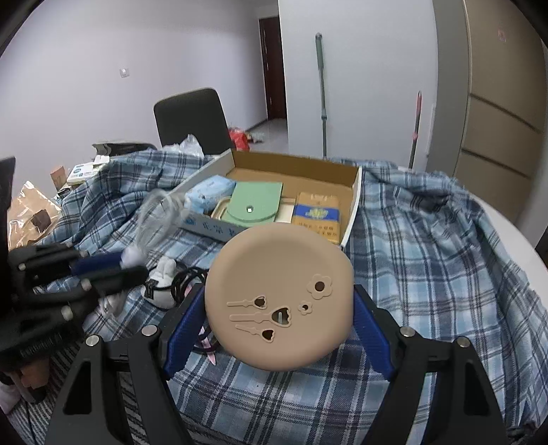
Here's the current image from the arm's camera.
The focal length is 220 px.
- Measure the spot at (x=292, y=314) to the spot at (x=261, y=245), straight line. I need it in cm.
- roughly 3.8 cm
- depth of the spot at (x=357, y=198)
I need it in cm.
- I'd say 24.4 cm.
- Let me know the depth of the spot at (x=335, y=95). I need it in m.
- 1.116 m, roughly.
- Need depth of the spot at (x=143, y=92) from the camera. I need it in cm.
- 142.3 cm or so.
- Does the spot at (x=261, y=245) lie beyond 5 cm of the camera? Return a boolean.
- True
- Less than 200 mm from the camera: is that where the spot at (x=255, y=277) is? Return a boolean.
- True
